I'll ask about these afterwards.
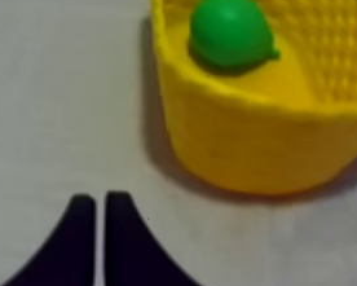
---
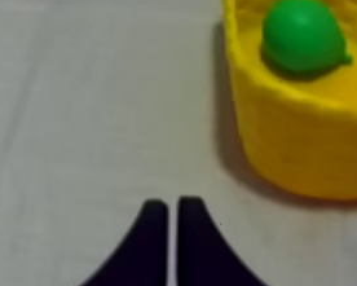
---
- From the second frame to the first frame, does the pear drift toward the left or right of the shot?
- left
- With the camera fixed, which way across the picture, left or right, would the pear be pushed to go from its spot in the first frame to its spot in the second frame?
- right
